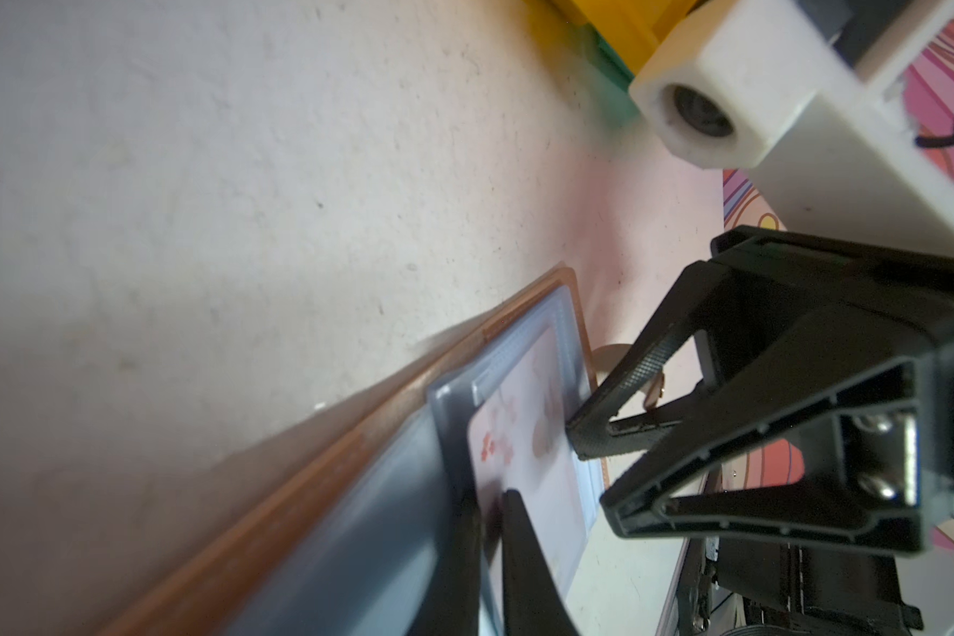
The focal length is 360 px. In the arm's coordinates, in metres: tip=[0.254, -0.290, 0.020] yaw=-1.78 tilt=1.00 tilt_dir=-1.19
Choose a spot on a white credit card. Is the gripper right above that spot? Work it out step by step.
White credit card: at (529, 453)
Spot straight below the gripper: (468, 503)
Offset right in the image: about 0.026 m
Offset up in the image: about 0.006 m
Image right, in the arm's axes = (cos(yaw), sin(yaw)) = (cos(-1.78), sin(-1.78)) = (-0.208, -0.978)
Image up, in the arm's axes = (-sin(yaw), cos(yaw)) = (0.978, -0.208)
Move = offset right * image right + offset up * image up = 0.026 * (-0.208, -0.978) + 0.006 * (0.978, -0.208) = (0.000, -0.027) m
New position = tip + move = (0.254, -0.290) + (0.000, -0.027) = (0.254, -0.317) m
Length of the move = sqrt(0.000^2 + (-0.027)^2) = 0.027 m
Lined up (within 0.02 m)? 0.027 >= 0.02, so no
